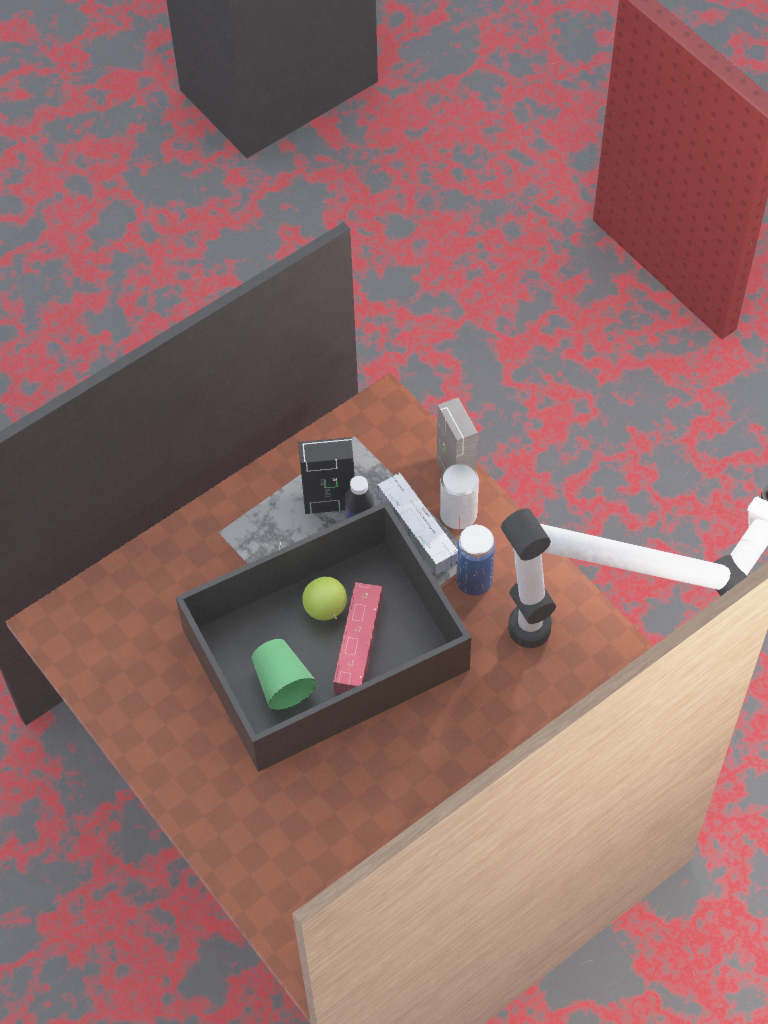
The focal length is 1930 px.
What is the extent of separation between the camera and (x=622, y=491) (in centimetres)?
420.7

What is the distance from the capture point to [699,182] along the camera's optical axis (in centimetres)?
412.0

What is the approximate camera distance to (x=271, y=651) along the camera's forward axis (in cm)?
321.8

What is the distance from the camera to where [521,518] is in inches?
118.29

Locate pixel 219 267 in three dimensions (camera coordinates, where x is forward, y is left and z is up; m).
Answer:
(4.543, 0.387, 0.576)

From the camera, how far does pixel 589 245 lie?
14.960 ft

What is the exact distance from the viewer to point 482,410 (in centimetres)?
432.2

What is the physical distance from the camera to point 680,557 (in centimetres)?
318.9

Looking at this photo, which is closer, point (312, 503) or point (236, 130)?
point (312, 503)

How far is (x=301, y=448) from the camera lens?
3319mm

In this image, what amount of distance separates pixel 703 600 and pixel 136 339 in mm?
1423

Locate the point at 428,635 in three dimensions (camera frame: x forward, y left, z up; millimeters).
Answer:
(3318, -77, -212)

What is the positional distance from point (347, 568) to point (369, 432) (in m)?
0.291

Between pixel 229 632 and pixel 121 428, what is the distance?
41.1 cm

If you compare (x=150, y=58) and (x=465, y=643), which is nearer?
(x=465, y=643)

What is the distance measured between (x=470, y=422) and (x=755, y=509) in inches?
20.09

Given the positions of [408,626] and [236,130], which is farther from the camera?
[236,130]

